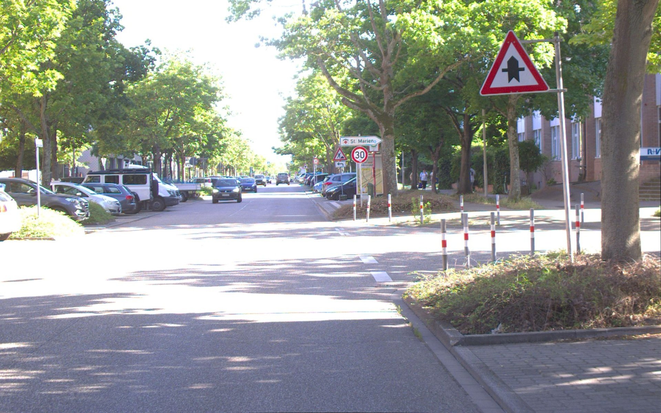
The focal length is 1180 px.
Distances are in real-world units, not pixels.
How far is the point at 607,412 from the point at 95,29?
111ft

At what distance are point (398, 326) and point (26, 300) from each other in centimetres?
561

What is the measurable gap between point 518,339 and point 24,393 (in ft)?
14.4

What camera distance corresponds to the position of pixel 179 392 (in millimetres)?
8468

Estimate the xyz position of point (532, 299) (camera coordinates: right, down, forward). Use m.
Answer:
(1.93, 0.91, 11.12)

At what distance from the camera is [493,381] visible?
877cm

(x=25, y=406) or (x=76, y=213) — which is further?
(x=76, y=213)

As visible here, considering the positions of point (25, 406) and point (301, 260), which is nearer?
point (25, 406)

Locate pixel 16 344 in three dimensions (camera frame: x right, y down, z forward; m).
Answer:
(-2.89, 1.31, 10.95)

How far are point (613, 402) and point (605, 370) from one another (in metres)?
1.34

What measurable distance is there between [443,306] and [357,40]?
1266 inches

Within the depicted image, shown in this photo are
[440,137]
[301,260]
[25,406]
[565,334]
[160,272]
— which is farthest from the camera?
[440,137]

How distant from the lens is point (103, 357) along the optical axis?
1028 centimetres

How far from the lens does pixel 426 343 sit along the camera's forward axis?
11014mm

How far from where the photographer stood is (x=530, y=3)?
122ft

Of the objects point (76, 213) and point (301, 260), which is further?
point (76, 213)

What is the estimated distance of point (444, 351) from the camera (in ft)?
34.5

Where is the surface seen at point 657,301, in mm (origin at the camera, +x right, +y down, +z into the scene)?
(3164, 944, 11326)

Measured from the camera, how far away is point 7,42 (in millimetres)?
34905

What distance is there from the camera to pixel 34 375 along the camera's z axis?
30.6ft

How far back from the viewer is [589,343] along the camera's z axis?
10.5m

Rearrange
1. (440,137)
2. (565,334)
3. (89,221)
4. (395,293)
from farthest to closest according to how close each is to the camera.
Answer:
(440,137) > (89,221) > (395,293) > (565,334)

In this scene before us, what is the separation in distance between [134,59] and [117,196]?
6.09 meters
